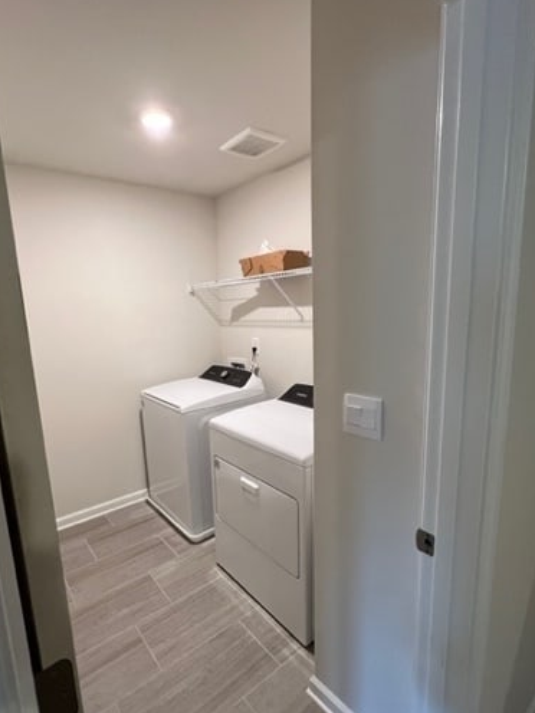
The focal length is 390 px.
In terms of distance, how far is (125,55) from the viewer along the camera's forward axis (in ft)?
4.59

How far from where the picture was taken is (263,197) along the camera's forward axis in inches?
105

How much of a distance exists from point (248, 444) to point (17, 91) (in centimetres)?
177

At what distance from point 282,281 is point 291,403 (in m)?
0.80

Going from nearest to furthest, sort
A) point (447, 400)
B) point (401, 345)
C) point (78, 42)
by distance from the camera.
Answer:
point (447, 400) → point (401, 345) → point (78, 42)

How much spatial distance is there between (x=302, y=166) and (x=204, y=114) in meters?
0.77

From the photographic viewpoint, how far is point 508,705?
1192mm

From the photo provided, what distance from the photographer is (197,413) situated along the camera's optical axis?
7.65 feet

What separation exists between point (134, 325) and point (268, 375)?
1.05 metres

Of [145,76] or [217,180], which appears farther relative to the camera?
[217,180]

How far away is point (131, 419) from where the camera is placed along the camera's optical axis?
9.23 feet

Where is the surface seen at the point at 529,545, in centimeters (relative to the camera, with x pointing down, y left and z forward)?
(54, -74, 113)

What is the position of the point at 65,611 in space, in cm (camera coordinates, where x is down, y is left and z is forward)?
(28, 22, 39)

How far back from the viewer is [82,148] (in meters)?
2.10

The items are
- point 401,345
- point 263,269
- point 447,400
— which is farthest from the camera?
point 263,269

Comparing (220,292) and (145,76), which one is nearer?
(145,76)

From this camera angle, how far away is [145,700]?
1.43 meters

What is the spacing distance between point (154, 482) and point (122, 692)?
1.39 meters

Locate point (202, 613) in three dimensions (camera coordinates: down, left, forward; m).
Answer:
(1.28, 0.33, 1.85)

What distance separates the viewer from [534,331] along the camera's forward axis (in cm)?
95

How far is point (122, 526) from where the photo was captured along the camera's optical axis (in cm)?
258

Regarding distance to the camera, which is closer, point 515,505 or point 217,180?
point 515,505

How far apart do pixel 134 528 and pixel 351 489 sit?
1.97m
